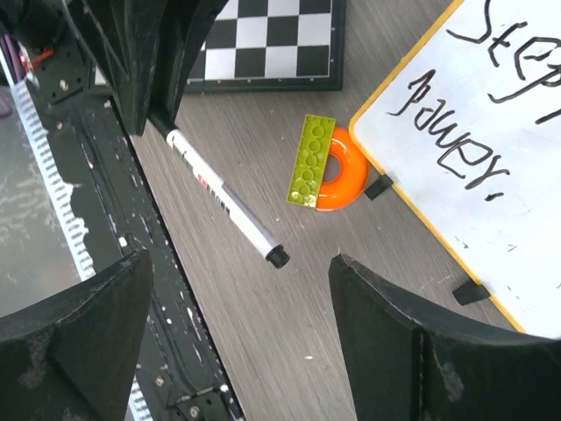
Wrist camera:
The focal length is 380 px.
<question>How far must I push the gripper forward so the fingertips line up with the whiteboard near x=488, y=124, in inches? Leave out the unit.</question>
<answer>6.4</answer>
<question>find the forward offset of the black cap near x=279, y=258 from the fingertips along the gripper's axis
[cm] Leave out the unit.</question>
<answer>1.8</answer>
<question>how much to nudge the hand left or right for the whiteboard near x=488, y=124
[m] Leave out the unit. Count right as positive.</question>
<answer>+0.194</answer>
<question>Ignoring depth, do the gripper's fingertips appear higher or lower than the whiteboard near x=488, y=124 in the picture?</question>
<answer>lower</answer>
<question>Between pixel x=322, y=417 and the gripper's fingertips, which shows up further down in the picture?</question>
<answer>pixel x=322, y=417</answer>
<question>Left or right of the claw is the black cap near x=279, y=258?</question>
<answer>right</answer>
